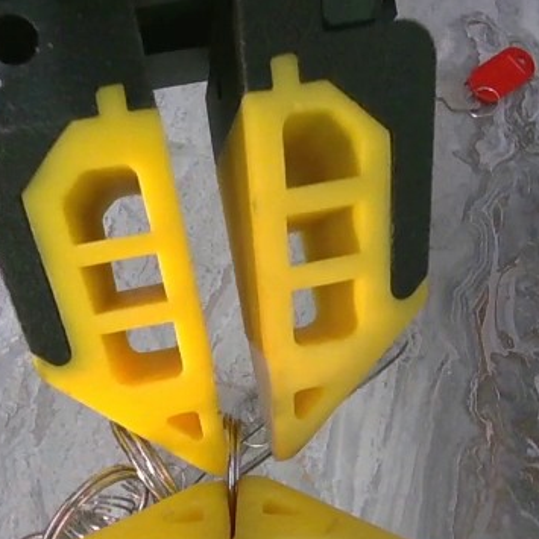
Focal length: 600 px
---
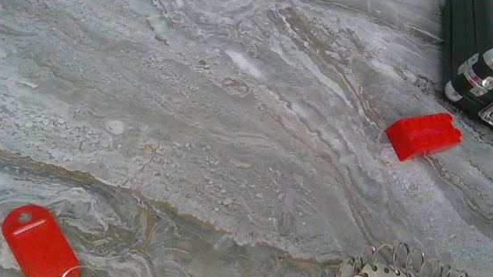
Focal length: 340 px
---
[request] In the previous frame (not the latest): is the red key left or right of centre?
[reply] right
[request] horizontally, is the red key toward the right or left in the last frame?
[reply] left
